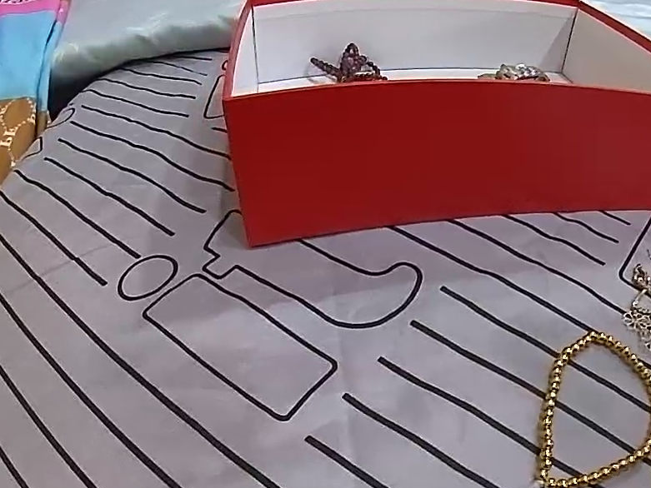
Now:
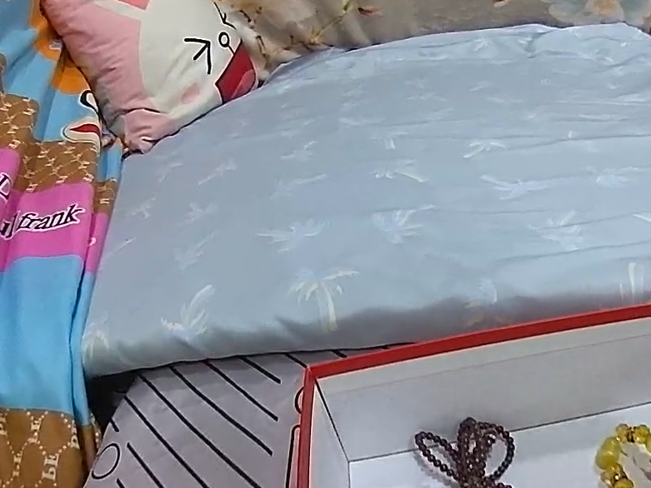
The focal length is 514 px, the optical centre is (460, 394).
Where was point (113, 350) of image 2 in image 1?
[82, 52]
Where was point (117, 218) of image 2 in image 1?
[75, 6]
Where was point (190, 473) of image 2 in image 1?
[135, 103]
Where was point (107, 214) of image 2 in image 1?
[68, 3]
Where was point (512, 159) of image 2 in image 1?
out of view
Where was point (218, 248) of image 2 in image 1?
out of view
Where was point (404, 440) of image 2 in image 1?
[302, 67]
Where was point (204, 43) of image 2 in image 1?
out of view
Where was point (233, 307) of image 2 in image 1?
[185, 15]
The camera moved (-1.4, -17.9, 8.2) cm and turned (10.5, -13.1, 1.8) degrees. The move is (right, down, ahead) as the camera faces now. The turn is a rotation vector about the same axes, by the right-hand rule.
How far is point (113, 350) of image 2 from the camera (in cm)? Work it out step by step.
Match in image 1: (82, 52)
Lens distortion: too large to triangulate
Depth by eye ≈ 27.7 cm
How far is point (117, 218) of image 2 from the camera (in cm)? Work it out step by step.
Match in image 1: (75, 6)
Lens distortion: too large to triangulate
Depth by eye ≈ 40.7 cm
